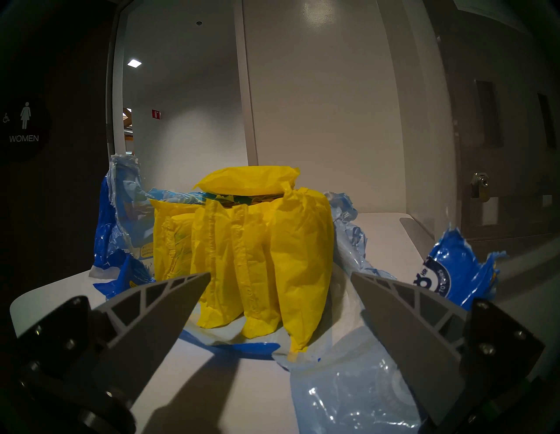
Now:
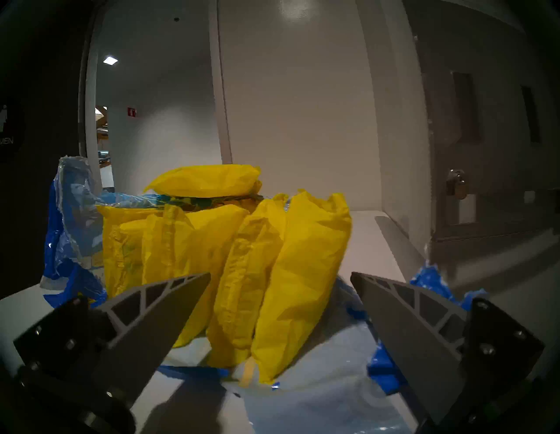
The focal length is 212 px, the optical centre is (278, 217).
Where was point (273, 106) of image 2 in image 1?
[299, 109]
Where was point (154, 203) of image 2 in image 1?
[200, 200]
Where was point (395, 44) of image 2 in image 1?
[420, 51]
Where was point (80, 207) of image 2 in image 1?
[133, 203]
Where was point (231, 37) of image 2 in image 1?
[257, 42]
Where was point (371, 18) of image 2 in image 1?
[395, 24]
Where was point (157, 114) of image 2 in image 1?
[181, 116]
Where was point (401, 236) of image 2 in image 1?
[427, 237]
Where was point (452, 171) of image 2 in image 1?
[476, 174]
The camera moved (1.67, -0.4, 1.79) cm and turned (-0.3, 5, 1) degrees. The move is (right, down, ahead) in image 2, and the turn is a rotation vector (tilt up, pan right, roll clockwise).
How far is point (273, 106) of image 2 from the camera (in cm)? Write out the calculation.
In image 1: (299, 109)
Lens distortion: small
Corrected for the turn = (299, 109) rotated by (0.3, -5, -1) degrees = (279, 108)
Shift in x = 279 - 273 = 6 px, too small to triangulate
Depth by eye ≈ 60.8 cm
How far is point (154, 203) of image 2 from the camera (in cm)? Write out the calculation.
In image 1: (200, 200)
Lens distortion: too large to triangulate
Depth by eye ≈ 18.9 cm
